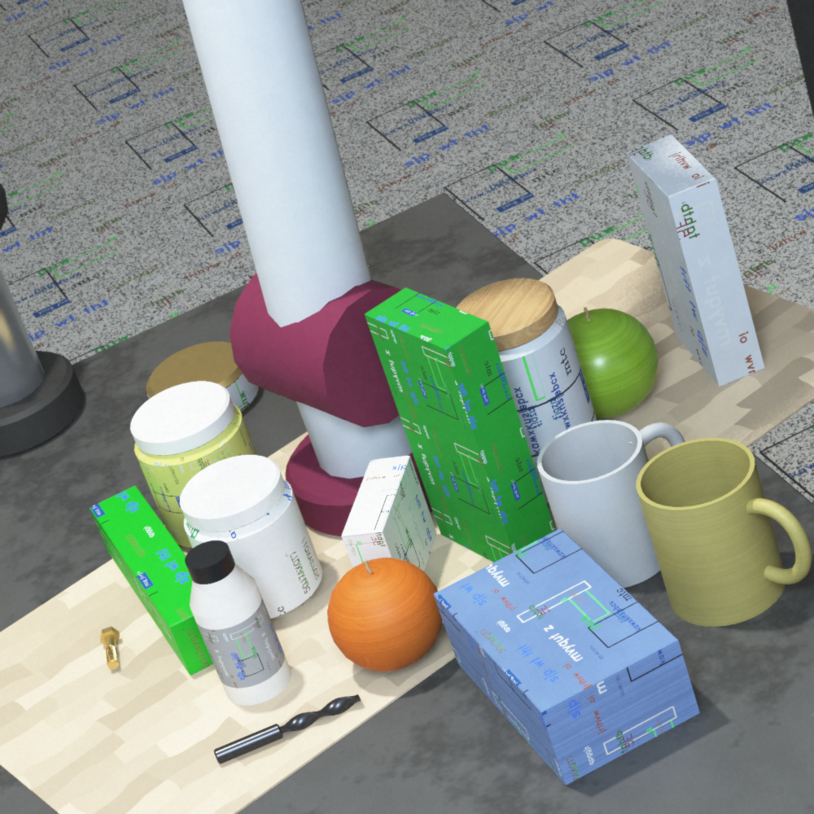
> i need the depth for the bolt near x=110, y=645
183cm
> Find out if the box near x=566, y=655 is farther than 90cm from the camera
yep
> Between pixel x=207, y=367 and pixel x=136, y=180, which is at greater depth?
pixel x=136, y=180
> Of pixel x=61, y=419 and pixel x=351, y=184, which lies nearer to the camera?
pixel x=61, y=419
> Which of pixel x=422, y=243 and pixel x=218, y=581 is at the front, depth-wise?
pixel x=218, y=581
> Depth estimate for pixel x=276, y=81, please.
172cm
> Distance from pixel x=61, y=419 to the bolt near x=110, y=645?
34cm
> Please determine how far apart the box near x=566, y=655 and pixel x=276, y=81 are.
43cm
